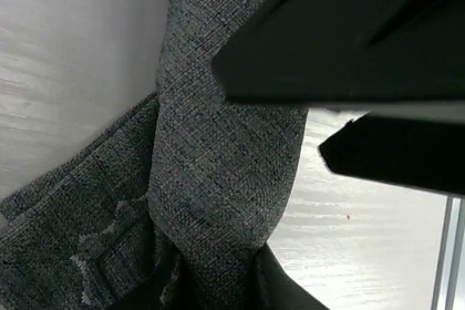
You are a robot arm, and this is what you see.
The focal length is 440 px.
fingertips → the cloth located at (216, 183) (centimeters)	3.5
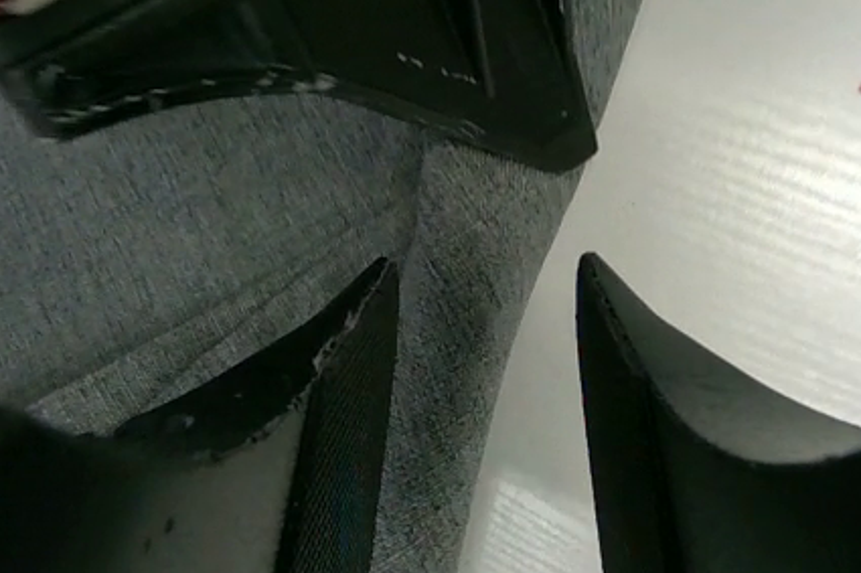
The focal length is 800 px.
fingertips → the napkin located at (195, 189) (centimeters)	11.3
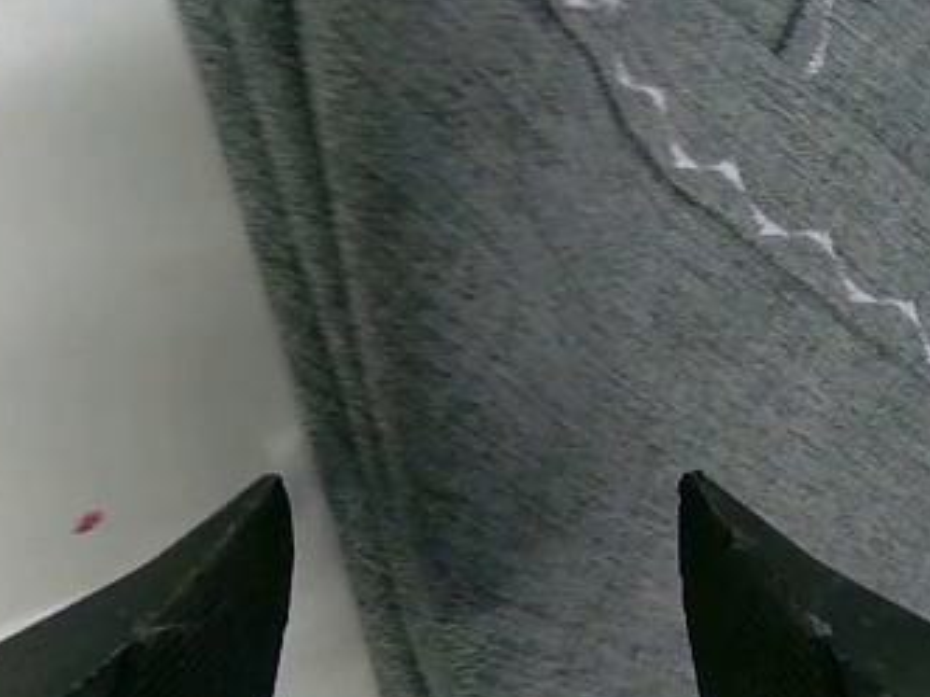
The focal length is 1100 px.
fingertips → the napkin located at (805, 200) (centimeters)	6.9
